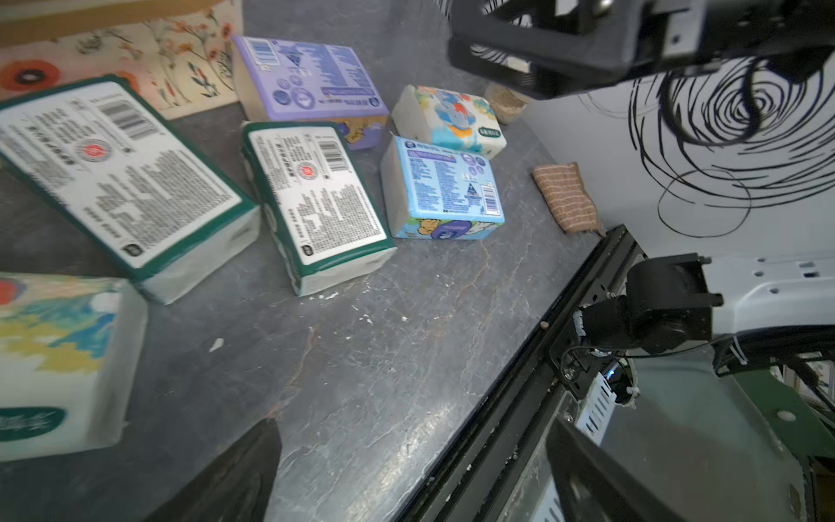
**Report the distance the purple pack at pixel (297,80) lies ahead of the fingertips along the gripper's heading. (Unit: cm)**
27.3

**Would the gripper have to move left or right to meet the purple pack at pixel (297,80)?**
left

**In the wrist cam, what up/down offset separates the end effector's pointing axis from the purple pack at pixel (297,80), in cm? Positive means up.**
11.0

